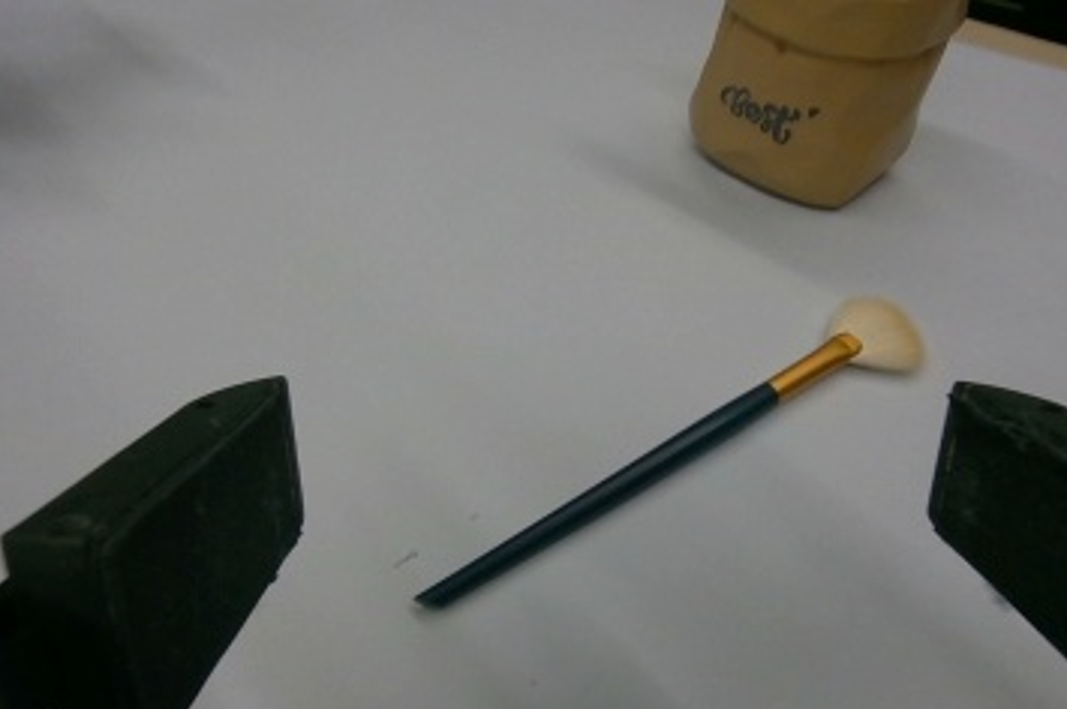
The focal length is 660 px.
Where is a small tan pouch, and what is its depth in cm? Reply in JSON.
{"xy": [819, 94], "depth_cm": 21.7}
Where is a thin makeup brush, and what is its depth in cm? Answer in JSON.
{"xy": [650, 467], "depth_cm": 16.9}
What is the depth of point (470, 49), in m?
0.352
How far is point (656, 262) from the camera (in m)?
0.231
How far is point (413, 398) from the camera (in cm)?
19.3
